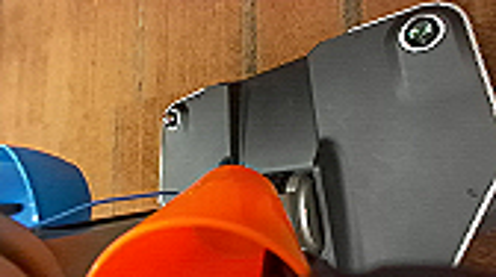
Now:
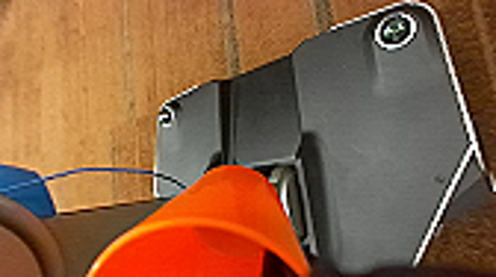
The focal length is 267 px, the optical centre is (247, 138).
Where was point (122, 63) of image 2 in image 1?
[134, 40]
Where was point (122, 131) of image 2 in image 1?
[128, 110]
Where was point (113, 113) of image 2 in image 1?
[120, 91]
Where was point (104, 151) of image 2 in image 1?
[108, 129]
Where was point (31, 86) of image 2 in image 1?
[38, 53]
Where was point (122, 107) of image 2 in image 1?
[130, 86]
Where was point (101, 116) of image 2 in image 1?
[108, 92]
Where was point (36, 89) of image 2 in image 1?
[44, 57]
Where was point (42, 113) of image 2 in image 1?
[48, 82]
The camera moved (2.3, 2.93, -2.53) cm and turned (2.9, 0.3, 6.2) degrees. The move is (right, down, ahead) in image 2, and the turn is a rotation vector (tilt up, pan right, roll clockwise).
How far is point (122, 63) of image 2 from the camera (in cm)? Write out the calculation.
Same point in image 1: (134, 40)
Lens distortion: small
With the camera's turn undone = (134, 40) rotated by (-2.9, -0.3, -6.2) degrees = (125, 67)
Parallax in y = 67 − 63 = 4 px, too small to triangulate
Estimated depth ≈ 131.0 cm
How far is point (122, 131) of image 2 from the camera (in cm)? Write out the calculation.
Same point in image 1: (128, 110)
Lens distortion: small
With the camera's turn undone = (128, 110) rotated by (-2.9, -0.3, -6.2) degrees = (125, 137)
Parallax in y = 137 − 131 = 6 px, too small to triangulate
Estimated depth ≈ 127.3 cm
